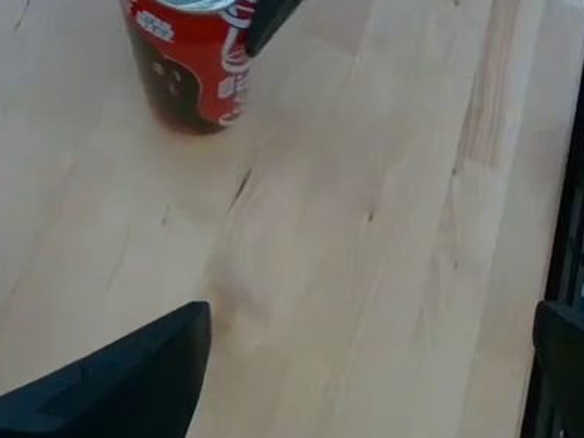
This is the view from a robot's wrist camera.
Question: How far from the camera would you say the point at (26, 118) is?
1) 18.7 cm
2) 30.1 cm
3) 77.8 cm
4) 48.4 cm
Answer: 2)

Question: How far from the camera would you say the point at (560, 328) is?
1) 17.4 cm
2) 8.9 cm
3) 4.6 cm
Answer: 2)

Question: How far from the camera would you say the point at (343, 32) is?
1) 128.8 cm
2) 18.8 cm
3) 35.8 cm
4) 67.9 cm
Answer: 3)

Question: How far from the camera would you say the point at (163, 136) is?
1) 17.0 cm
2) 106.7 cm
3) 31.4 cm
4) 57.9 cm
Answer: 3)

Question: How far from the camera would you say the point at (108, 429) is?
1) 19.8 cm
2) 6.7 cm
3) 11.6 cm
Answer: 2)

Question: How far from the camera would you say the point at (178, 39) is?
1) 13.1 cm
2) 22.0 cm
3) 4.7 cm
4) 7.8 cm
Answer: 2)

